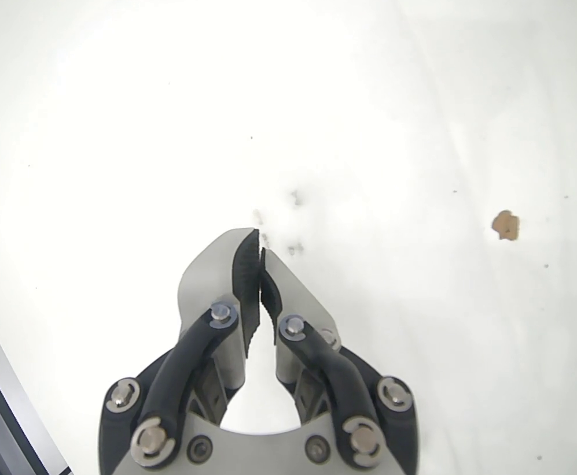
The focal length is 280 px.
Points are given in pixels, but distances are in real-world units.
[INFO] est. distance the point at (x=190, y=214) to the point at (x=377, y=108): 12.1 centimetres
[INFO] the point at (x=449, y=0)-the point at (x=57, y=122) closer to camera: The point at (x=449, y=0)
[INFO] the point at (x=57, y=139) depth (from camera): 19.2 centimetres
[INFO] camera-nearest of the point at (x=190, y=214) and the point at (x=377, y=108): The point at (x=377, y=108)
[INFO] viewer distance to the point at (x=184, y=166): 17.0 centimetres
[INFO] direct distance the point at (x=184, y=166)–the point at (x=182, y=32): 7.7 centimetres
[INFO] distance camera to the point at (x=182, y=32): 16.0 centimetres
